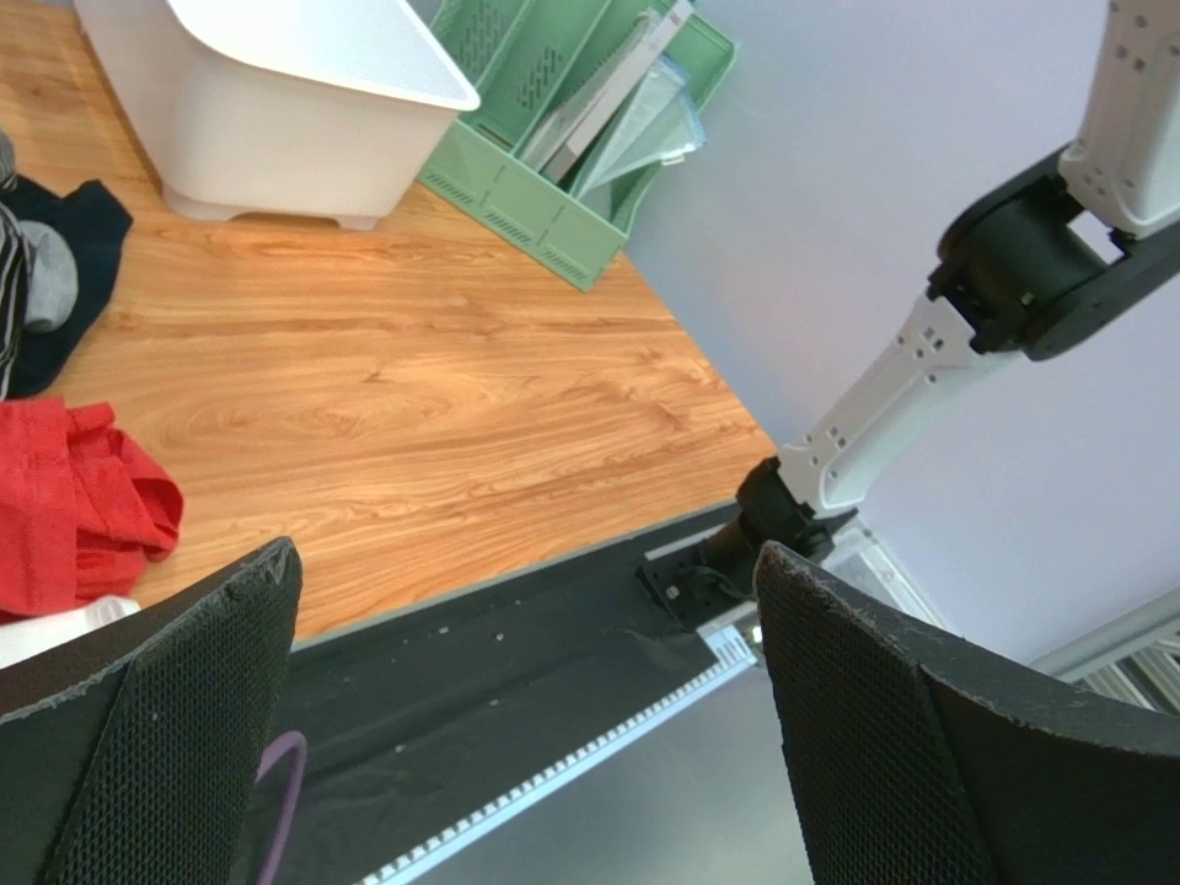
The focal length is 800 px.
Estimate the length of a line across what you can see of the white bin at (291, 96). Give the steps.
Actual size ≈ 28.3 cm
Edge pixels: (127, 114), (457, 114)
Size in the image = 457 − 127 = 330 px
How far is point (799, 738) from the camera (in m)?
0.120
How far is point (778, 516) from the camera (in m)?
0.645
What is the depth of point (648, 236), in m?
1.111
